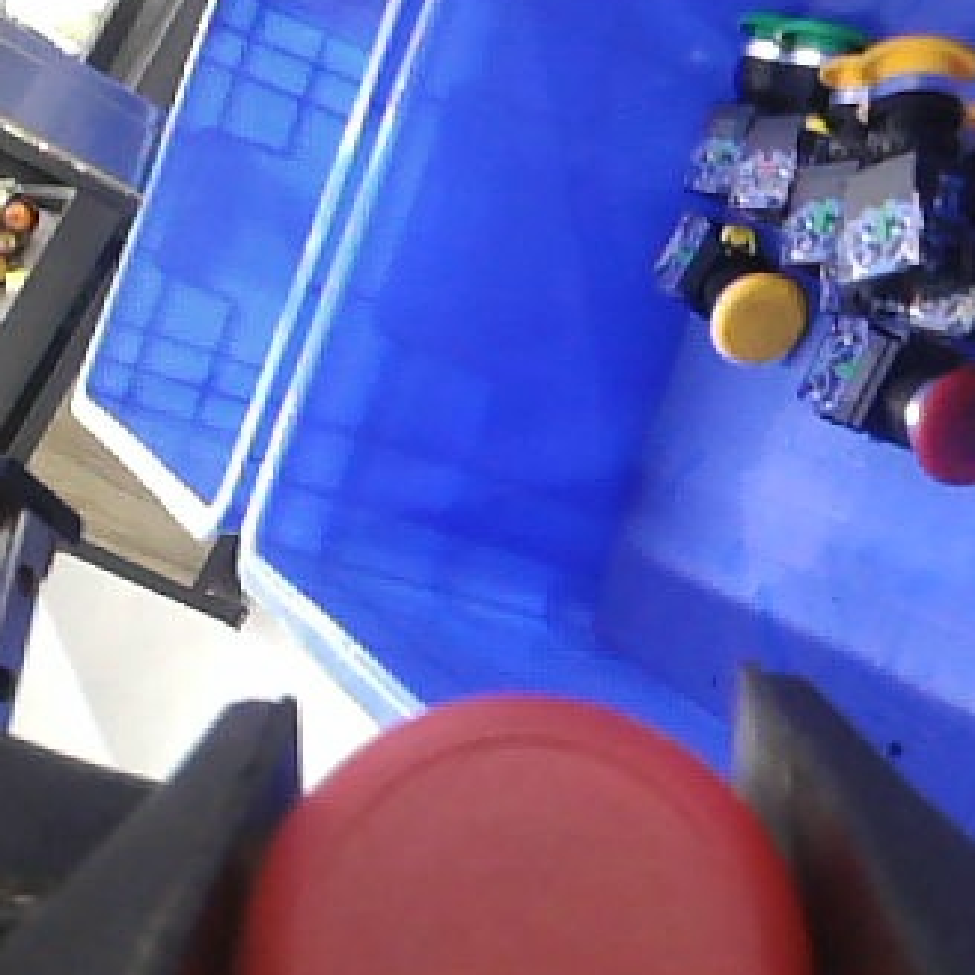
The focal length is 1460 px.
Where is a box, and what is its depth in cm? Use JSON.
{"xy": [521, 491], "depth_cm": 61.5}
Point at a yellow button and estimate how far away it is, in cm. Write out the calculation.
Position in the image: (759, 313)
Opposite edges: (711, 318), (807, 318)
Size in the image = 807 - 711 = 96 px
Physical size ~ 3.7 cm
Distance = focal length * physical size / size in the image = 1460 * 3.7 / 96 = 56.3 cm
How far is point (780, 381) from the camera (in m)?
0.567
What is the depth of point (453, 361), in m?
0.594
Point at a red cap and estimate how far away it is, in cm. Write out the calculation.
Position in the image: (521, 928)
Opposite edges: (248, 920), (801, 920)
Size in the image = 801 - 248 = 553 px
Physical size ~ 3.3 cm
Distance = focal length * physical size / size in the image = 1460 * 3.3 / 553 = 8.7 cm
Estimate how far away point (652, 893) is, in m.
0.087
